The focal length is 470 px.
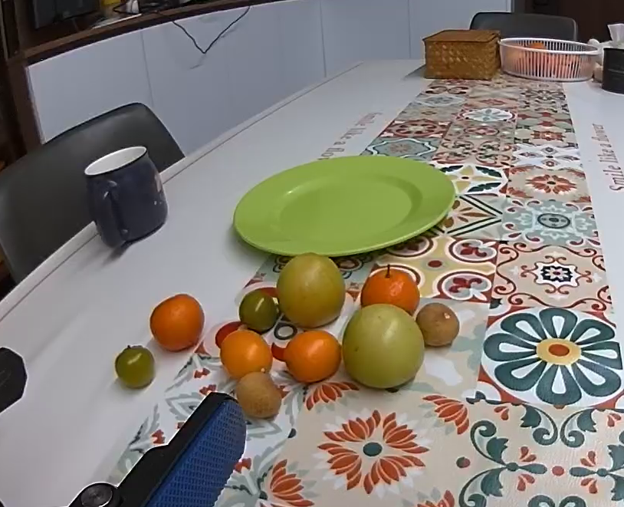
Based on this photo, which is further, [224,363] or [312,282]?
[312,282]

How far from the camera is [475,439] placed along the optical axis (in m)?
0.23

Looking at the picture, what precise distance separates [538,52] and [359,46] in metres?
1.36

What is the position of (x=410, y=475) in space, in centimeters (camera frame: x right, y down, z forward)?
(4.6, 11.5, 22.1)

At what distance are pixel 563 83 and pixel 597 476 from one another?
3.211 feet

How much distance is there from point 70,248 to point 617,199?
0.63m

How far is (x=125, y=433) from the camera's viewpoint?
11.01 inches

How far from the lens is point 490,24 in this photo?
4.449ft

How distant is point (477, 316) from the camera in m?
0.32

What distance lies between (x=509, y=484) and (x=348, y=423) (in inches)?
3.82

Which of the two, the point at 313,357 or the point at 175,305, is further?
the point at 175,305

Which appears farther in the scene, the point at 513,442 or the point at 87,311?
the point at 87,311

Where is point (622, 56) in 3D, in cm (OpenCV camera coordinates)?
(63.8, -43.7, 78.7)

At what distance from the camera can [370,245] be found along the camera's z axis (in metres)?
0.38

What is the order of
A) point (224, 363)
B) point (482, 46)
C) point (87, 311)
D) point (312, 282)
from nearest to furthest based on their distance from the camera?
point (224, 363), point (312, 282), point (87, 311), point (482, 46)

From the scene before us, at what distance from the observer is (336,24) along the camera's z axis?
210.6 cm

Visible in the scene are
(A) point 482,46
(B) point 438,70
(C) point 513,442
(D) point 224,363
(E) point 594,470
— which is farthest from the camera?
(B) point 438,70

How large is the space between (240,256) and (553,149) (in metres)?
0.43

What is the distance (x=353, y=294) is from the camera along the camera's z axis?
365 millimetres

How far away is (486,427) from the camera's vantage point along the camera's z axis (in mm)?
237

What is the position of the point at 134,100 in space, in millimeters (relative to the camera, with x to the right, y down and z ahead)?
(-517, -413, 1215)

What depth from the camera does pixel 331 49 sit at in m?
2.18

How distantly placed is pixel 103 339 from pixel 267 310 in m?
0.15
